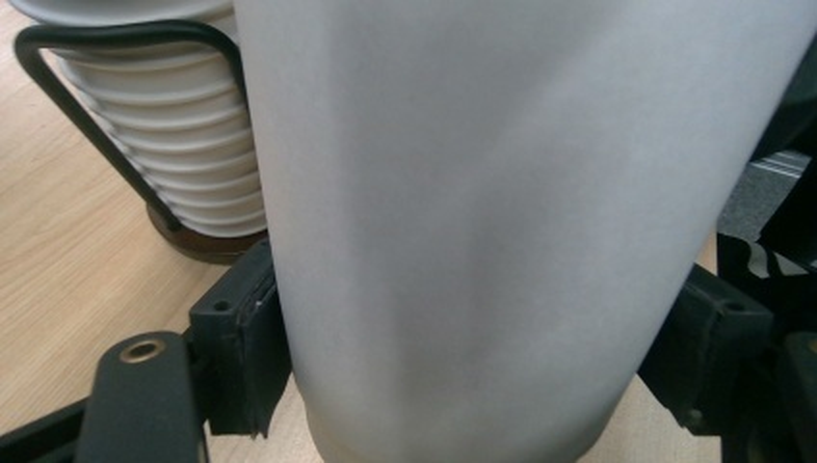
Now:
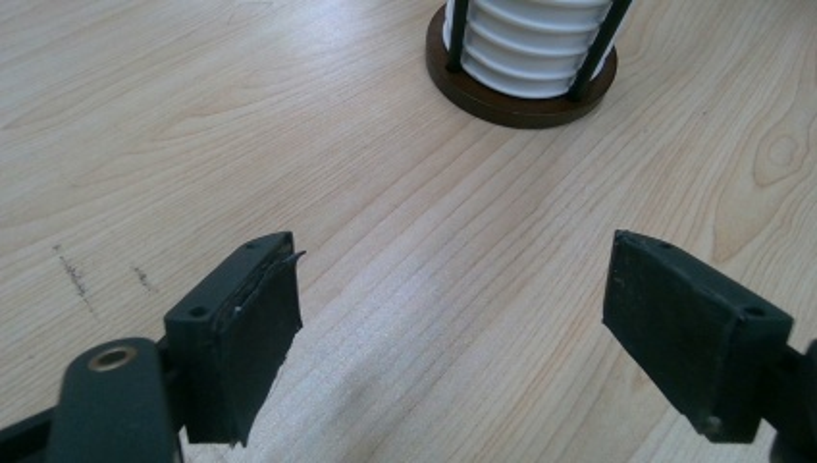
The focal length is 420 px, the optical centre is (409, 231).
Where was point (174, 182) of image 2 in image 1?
out of view
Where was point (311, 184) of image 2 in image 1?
[35, 405]
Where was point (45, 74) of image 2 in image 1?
out of view
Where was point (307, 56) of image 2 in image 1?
[23, 255]
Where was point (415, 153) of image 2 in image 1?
[151, 326]
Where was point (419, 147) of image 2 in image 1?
[155, 318]
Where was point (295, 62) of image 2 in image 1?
[9, 266]
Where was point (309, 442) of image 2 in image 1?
out of view
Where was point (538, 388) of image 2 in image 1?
out of view
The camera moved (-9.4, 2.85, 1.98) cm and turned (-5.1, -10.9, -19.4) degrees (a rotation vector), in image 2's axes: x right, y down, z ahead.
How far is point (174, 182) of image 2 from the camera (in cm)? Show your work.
In image 1: out of view, so can't triangulate
Depth: about 19.3 cm
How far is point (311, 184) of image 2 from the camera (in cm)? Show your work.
In image 1: (35, 405)
Lens distortion: small
With the camera's turn undone = (35, 405) rotated by (5.1, 10.9, 19.4) degrees = (139, 243)
Disparity in x = 139 - 311 = -172 px
Pixels from centre = 139 - 409 = -270 px
Depth = (focal length * move right - pixels from centre * move ahead) / disparity = (420 * (-9.4) - (-270) * 1.98) / (-172) = (-3948 - (-534.6)) / (-172) = -3413.4 / (-172) = 19.8 cm
